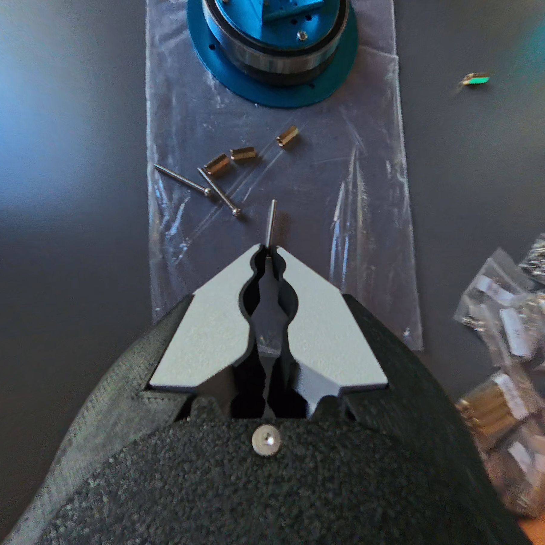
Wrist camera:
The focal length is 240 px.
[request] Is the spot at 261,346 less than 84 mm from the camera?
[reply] No.
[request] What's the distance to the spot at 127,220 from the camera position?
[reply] It's about 145 mm away.
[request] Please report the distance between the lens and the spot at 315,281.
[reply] The spot at 315,281 sits about 103 mm away.
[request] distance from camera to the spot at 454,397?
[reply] It's roughly 165 mm from the lens.
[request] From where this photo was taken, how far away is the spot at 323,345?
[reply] It's roughly 75 mm from the lens.
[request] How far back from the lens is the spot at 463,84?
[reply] I'd say 189 mm.
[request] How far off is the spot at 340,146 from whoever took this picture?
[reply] Around 170 mm.
